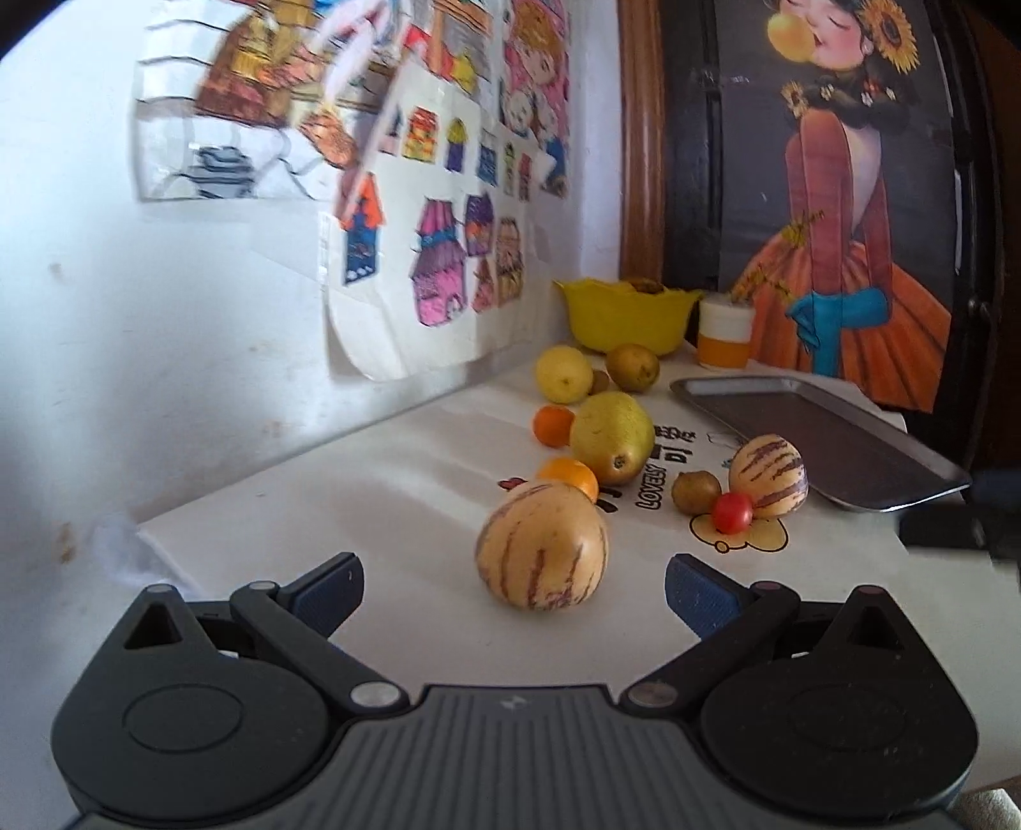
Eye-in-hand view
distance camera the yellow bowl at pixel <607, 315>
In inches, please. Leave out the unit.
23.1

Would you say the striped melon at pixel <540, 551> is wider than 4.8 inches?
no

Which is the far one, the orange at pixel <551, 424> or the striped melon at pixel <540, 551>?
orange

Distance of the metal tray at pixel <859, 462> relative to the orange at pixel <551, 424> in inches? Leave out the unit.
10.6

